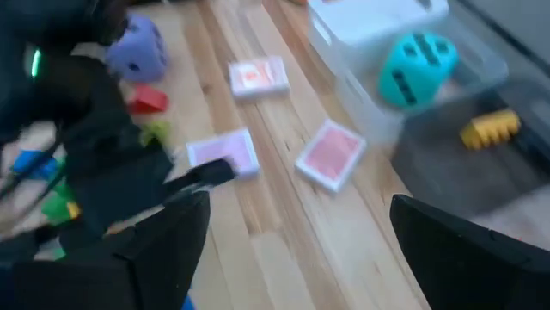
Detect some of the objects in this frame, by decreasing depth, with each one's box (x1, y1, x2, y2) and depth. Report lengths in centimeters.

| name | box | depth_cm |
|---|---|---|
| white plastic container | [309, 0, 449, 75] | 51.8 |
| clear plastic bin | [336, 16, 508, 145] | 40.3 |
| blue toy block | [11, 151, 58, 180] | 38.8 |
| red playing card deck | [296, 120, 366, 193] | 38.5 |
| yellow toy block | [460, 109, 521, 150] | 37.5 |
| blue toy block | [379, 33, 459, 108] | 37.0 |

